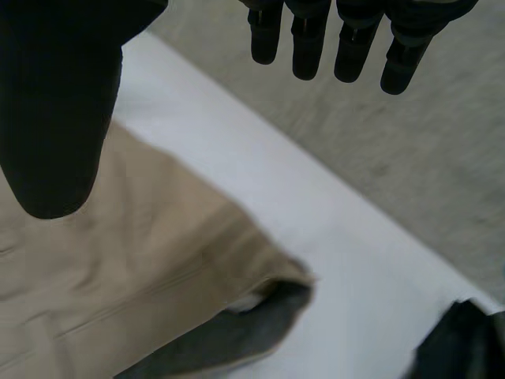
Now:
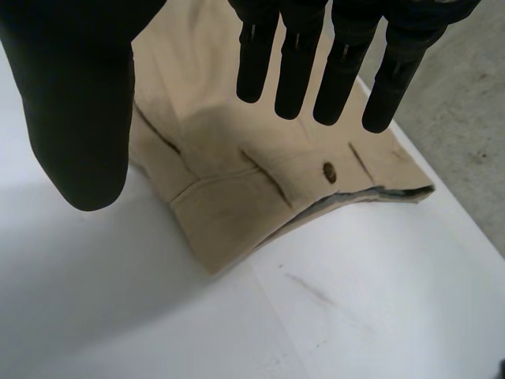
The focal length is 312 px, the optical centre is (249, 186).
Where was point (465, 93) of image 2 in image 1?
[353, 122]
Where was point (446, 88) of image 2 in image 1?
[339, 121]
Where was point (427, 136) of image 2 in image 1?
[338, 161]
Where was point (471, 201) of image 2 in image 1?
[386, 205]
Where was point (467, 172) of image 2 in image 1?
[376, 183]
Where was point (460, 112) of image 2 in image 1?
[355, 137]
